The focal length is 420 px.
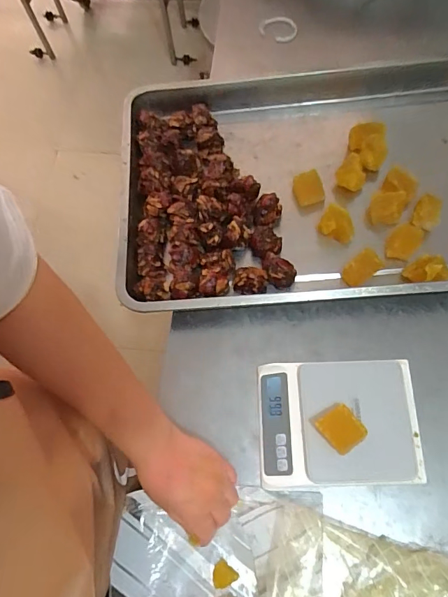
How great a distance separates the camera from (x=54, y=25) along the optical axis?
7.315ft

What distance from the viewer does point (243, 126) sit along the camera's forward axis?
0.710m

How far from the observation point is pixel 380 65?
2.246 ft

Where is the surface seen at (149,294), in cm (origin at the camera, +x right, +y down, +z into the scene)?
(-9.7, -0.3, 56.8)

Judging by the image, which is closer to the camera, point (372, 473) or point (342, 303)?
point (372, 473)

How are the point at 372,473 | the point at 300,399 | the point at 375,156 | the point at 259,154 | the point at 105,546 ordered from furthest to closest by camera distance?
the point at 259,154, the point at 375,156, the point at 300,399, the point at 372,473, the point at 105,546

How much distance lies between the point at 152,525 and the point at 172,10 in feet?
6.853

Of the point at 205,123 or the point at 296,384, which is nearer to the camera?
the point at 296,384

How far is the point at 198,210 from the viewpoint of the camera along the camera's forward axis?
2.043ft

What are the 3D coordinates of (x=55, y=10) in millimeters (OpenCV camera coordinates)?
(-803, -1374, 2168)

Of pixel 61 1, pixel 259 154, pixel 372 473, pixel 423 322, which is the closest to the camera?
pixel 372 473

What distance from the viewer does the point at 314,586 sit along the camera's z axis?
1.398 feet

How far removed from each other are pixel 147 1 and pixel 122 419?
211.4cm

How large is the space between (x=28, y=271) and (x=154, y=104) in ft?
1.571

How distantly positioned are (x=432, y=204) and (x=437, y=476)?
36.5 cm

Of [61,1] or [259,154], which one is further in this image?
[61,1]

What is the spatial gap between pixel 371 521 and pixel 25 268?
0.446 metres

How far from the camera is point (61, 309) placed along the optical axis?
0.374m

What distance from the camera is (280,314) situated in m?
0.577

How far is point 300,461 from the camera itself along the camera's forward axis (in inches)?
18.72

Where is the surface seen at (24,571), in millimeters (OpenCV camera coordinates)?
(-106, 146, 217)

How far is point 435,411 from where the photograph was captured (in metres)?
0.507

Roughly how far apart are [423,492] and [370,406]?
0.120 m
